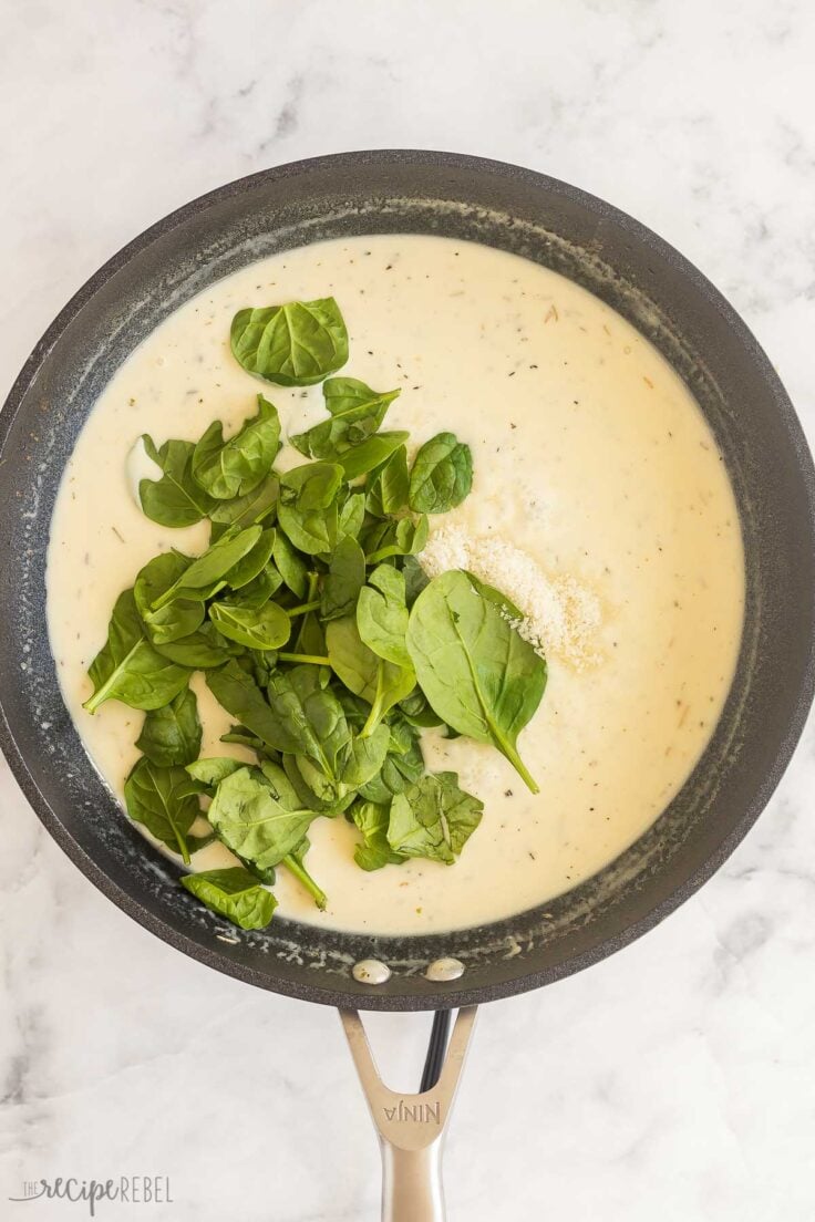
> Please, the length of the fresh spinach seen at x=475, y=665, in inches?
I'd say 3.1 in.
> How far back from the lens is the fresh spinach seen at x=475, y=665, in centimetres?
Estimated at 55.2 cm.
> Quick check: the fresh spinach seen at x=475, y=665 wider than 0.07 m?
No
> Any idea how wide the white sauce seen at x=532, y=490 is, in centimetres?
About 24.8 cm.
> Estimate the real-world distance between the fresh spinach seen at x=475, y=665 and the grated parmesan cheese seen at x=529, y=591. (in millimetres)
Approximately 34 mm.
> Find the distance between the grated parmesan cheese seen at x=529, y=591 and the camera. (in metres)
The grated parmesan cheese seen at x=529, y=591 sits about 0.564 m away.
